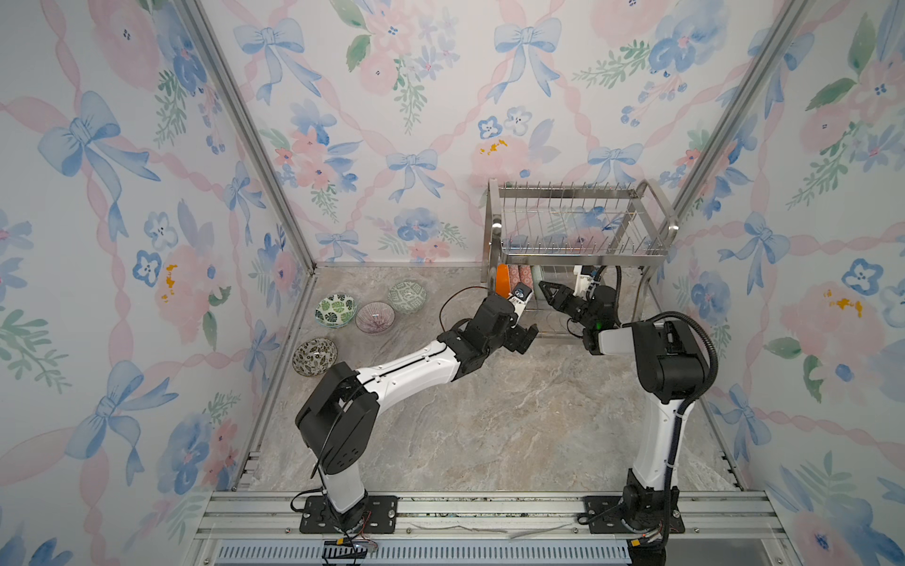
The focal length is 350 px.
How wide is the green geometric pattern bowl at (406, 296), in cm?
11.4
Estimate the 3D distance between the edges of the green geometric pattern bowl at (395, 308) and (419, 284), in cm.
10.8
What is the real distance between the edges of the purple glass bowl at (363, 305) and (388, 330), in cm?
10.5
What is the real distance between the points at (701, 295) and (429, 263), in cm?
84.6
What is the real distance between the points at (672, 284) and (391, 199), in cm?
93.0
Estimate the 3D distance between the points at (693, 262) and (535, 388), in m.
0.599
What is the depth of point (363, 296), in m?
1.143
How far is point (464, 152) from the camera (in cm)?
96.5
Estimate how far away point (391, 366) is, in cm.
52.7
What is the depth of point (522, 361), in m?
0.995
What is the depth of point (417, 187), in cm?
104.4
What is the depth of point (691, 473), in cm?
81.2
